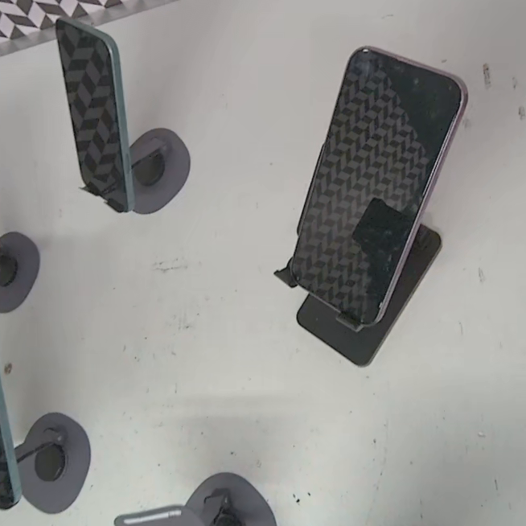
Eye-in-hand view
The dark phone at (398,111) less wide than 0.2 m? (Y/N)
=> Y
